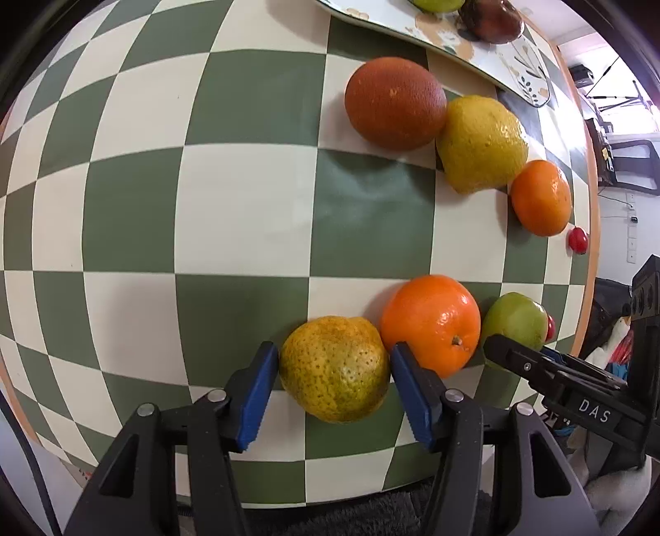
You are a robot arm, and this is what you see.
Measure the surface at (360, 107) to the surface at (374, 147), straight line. 42mm
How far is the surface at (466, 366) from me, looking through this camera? 170mm
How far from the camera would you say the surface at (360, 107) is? 87mm
